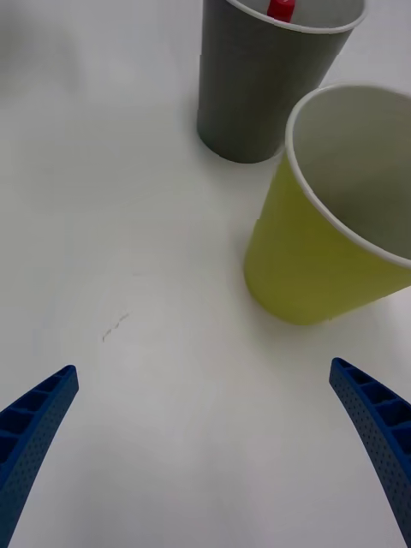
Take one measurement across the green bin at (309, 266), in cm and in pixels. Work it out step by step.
Actual size ~ 25.1 cm
Opposite edges: (327, 87), (327, 319)
Apparent size = 319 - 87 = 232 px
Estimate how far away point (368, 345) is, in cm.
45.9
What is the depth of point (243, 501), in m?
0.36
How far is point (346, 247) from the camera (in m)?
0.25
